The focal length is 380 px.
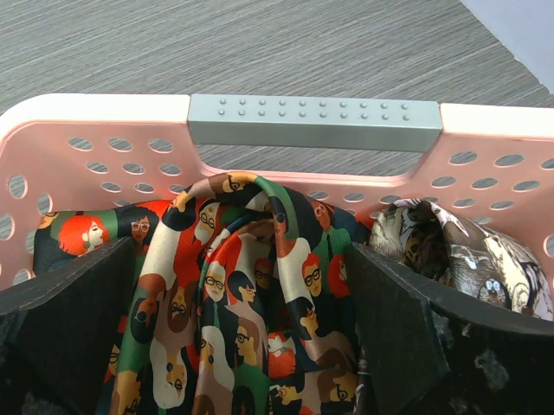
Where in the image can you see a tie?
(248, 285)

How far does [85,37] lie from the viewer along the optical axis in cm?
24.1

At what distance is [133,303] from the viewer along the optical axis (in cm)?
11.2

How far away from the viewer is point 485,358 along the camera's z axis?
6.8 centimetres

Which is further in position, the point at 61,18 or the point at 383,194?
the point at 61,18

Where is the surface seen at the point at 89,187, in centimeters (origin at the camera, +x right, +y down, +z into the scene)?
(-7.8, -0.8, 14.8)

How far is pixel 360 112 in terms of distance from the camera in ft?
0.39

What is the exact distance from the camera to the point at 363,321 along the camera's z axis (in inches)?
5.17

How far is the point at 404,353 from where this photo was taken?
100 millimetres

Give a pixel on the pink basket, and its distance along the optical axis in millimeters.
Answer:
(92, 111), 117 millimeters

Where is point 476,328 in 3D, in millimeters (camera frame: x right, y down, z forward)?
(36, 22, 71)

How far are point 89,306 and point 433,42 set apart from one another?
24.4cm

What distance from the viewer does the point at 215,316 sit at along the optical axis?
131 mm

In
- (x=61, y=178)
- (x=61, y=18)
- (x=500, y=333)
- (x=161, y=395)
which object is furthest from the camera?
(x=61, y=18)

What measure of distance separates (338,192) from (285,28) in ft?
0.48

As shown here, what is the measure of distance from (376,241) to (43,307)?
0.12m

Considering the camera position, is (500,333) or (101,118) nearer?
(500,333)

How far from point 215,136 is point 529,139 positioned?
9.7 centimetres

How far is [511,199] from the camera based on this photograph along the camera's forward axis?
0.15m
